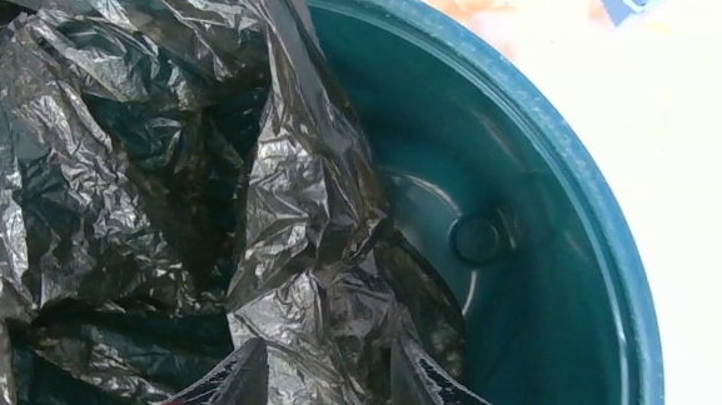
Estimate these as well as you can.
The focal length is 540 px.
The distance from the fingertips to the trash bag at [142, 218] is eight centimetres.
